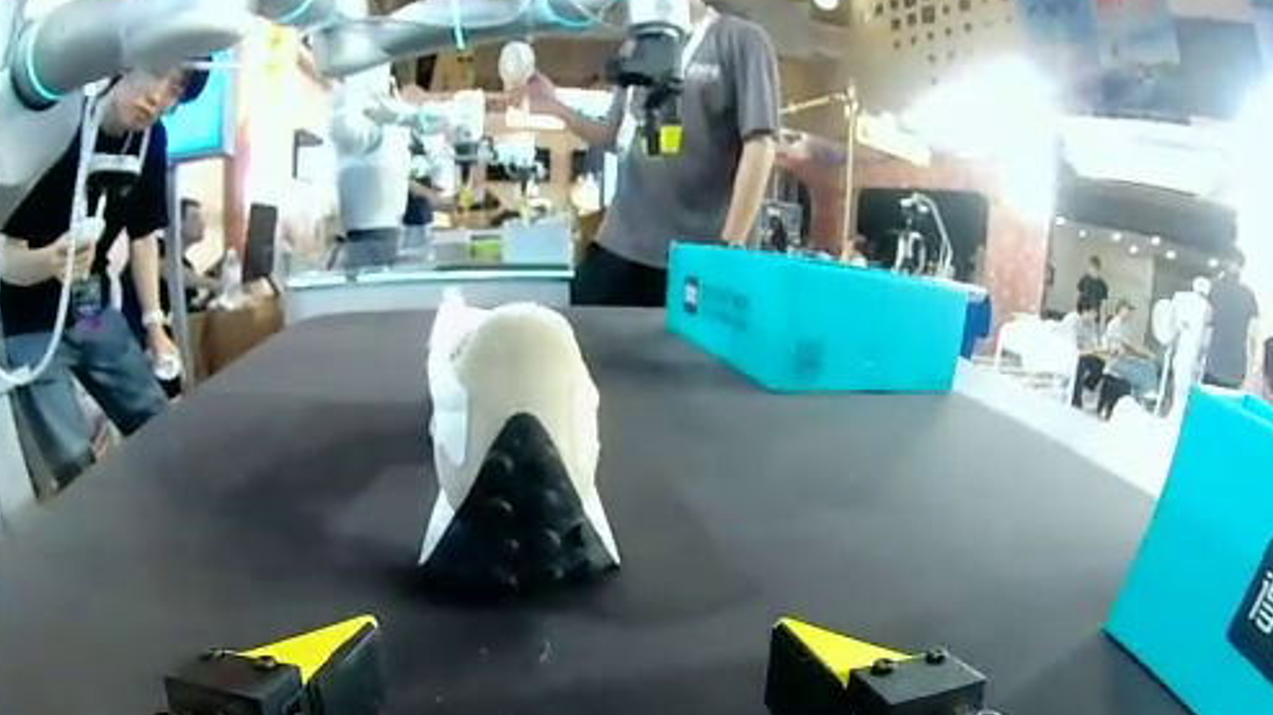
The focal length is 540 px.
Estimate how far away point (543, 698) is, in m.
0.18
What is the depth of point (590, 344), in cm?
73.1
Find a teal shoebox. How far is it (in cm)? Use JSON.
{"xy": [812, 326], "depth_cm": 52.8}
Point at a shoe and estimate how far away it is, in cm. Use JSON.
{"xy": [520, 525], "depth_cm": 22.0}
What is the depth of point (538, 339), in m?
0.21
